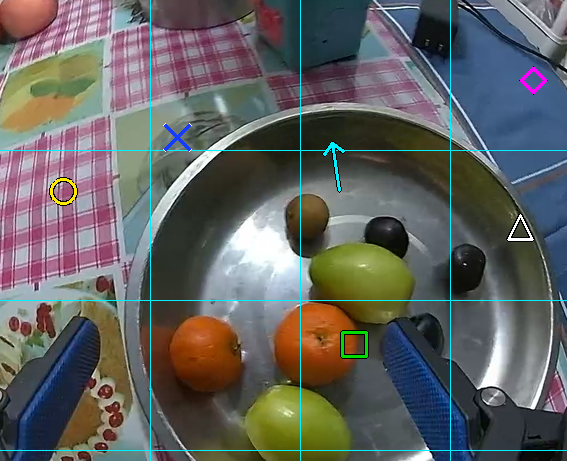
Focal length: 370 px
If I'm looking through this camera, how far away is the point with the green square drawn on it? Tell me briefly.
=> 160 mm.
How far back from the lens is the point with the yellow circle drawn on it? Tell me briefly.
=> Looks like 218 mm.
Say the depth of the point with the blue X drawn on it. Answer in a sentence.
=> It's 239 mm away.
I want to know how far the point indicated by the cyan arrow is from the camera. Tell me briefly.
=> Roughly 220 mm from the viewpoint.
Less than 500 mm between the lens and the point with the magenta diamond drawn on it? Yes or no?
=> Yes
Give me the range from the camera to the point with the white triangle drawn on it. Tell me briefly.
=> Roughly 188 mm.
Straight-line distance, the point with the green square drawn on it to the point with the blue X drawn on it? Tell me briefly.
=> Estimated: 177 mm.
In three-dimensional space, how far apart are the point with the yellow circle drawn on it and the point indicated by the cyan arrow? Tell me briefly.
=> Looks like 184 mm.
